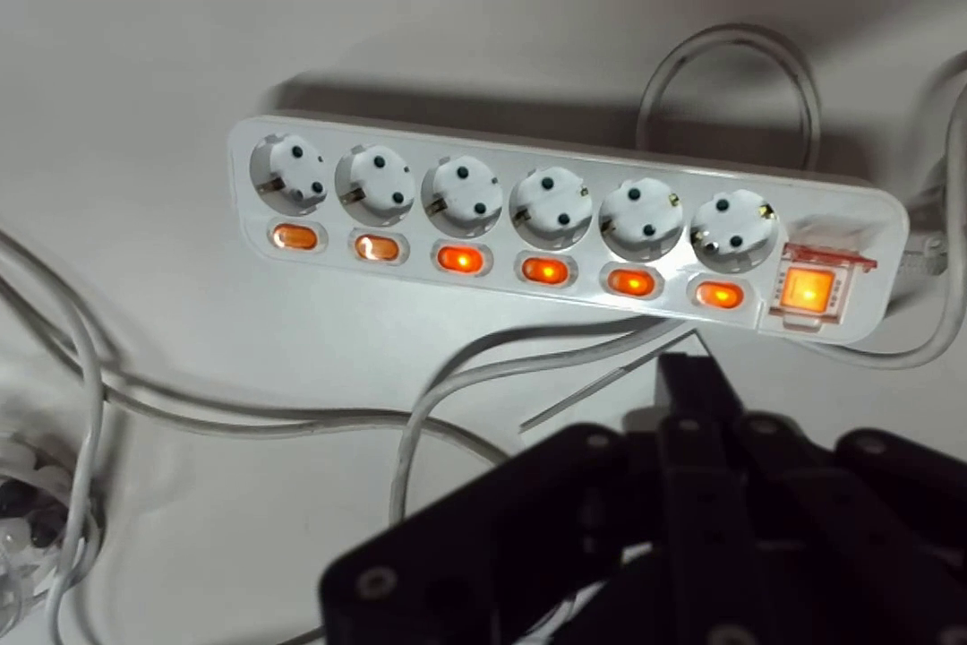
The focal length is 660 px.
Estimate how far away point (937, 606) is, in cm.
7.4
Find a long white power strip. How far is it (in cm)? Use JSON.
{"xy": [662, 236], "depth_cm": 32.0}
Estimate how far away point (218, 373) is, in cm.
40.4
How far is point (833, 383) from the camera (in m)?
0.385
